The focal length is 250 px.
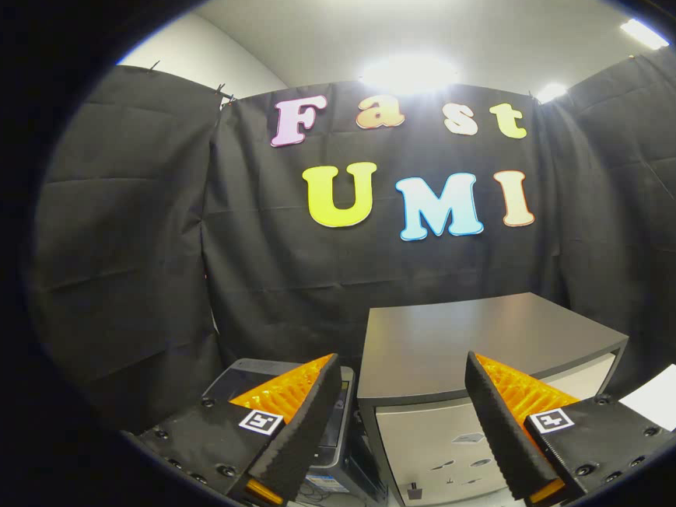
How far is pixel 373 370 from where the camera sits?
10.80 inches

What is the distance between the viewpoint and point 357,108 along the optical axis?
3.513ft

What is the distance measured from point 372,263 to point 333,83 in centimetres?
112.6

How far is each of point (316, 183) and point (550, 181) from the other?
1076 millimetres

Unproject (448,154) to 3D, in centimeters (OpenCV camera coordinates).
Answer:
(46.0, -51.6, 97.4)

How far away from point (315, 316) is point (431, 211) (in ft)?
2.350

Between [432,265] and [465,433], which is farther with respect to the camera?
[432,265]

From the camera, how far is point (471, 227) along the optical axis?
937 millimetres

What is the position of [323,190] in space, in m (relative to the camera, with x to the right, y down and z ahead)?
(-0.075, -0.313, 1.097)

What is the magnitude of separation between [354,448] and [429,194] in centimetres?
104.6

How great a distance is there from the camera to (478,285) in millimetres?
933

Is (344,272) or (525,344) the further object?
(344,272)

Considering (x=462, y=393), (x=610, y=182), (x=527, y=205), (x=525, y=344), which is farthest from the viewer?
(x=527, y=205)

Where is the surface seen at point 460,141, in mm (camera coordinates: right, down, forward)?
(519, -601, 963)

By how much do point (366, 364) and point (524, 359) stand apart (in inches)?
7.72

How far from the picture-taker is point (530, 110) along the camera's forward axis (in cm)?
86.0

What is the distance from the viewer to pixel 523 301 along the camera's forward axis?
403 mm

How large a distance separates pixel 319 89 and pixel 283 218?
82.8cm

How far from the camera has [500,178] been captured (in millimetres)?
900

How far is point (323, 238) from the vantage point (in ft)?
3.608

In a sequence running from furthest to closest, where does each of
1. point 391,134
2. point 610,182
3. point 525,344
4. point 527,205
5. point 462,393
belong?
1. point 391,134
2. point 527,205
3. point 610,182
4. point 525,344
5. point 462,393

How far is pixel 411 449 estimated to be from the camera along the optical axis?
0.761 ft
